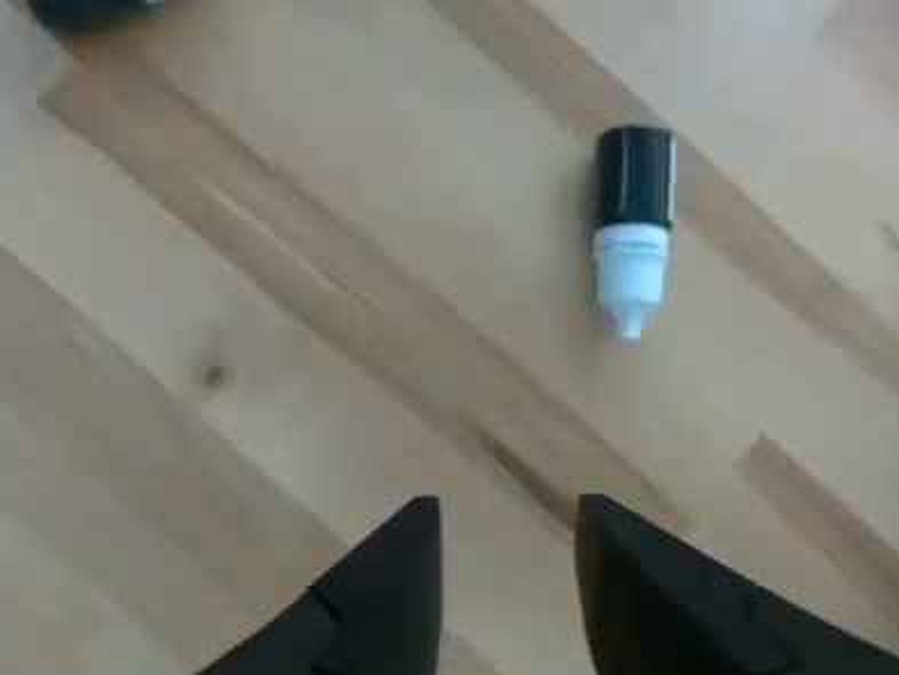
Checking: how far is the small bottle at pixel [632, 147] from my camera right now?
6.6 inches.
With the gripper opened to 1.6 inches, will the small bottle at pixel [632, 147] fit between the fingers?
Yes.
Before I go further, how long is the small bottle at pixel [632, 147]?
1.9 inches.
